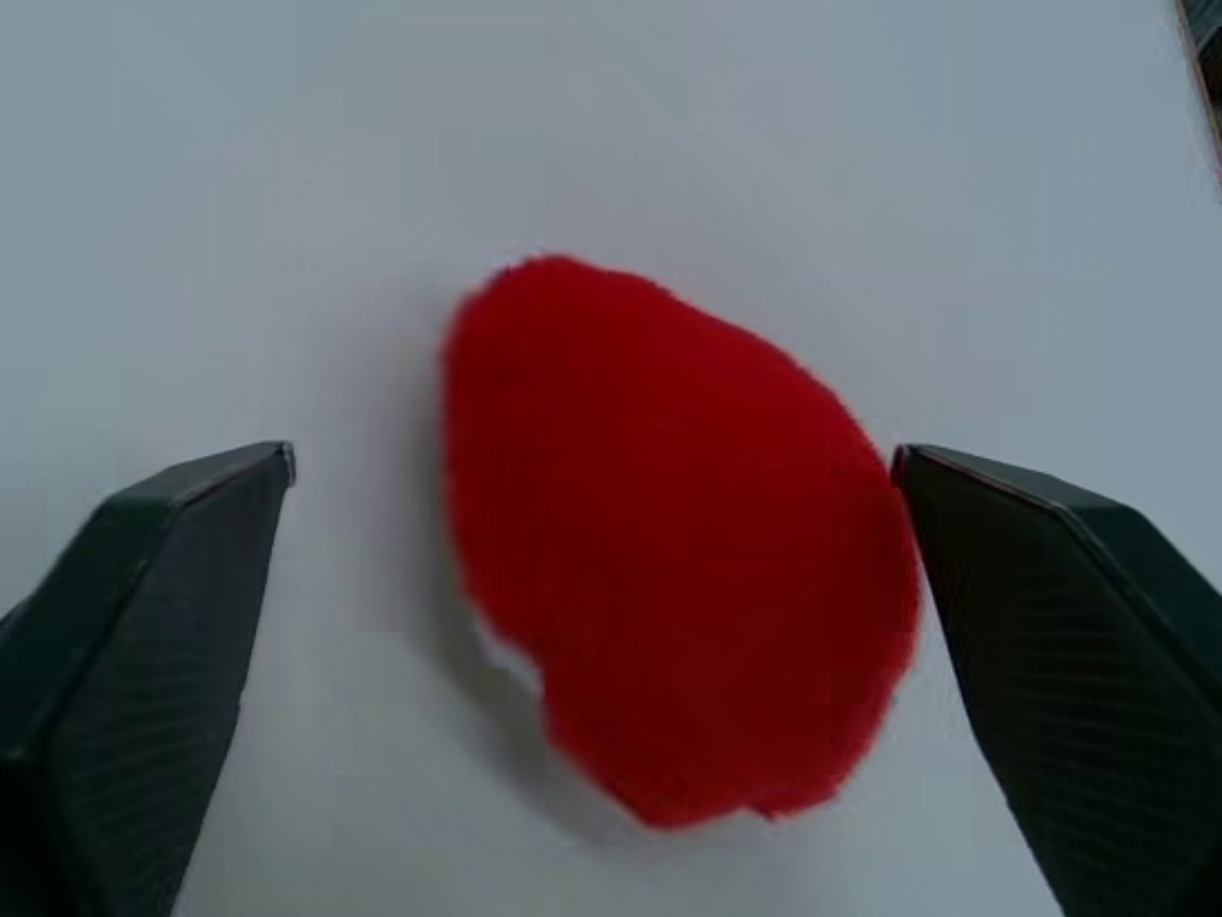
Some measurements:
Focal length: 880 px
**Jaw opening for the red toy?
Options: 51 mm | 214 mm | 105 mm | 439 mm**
51 mm

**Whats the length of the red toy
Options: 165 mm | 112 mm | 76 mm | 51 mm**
76 mm

